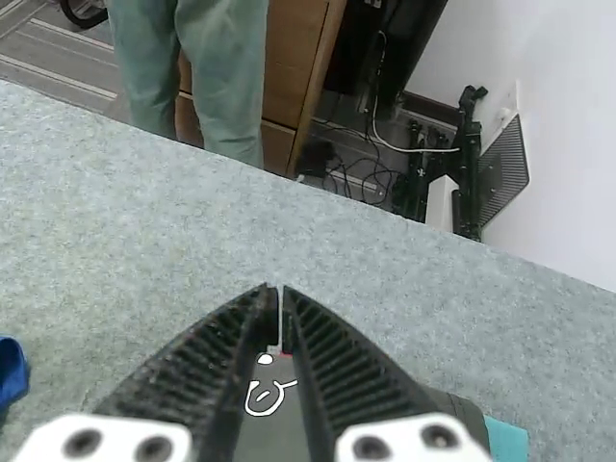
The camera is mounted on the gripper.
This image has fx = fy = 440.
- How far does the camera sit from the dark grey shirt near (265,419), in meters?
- 0.294 m, roughly.
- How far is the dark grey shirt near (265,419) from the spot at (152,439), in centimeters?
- Somewhere around 24.0 cm.
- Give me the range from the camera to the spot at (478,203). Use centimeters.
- Around 114.1 cm.
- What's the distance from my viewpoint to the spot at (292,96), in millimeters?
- Close to 1127 mm.
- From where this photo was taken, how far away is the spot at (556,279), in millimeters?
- It's 464 mm away.
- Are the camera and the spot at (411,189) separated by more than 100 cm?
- yes
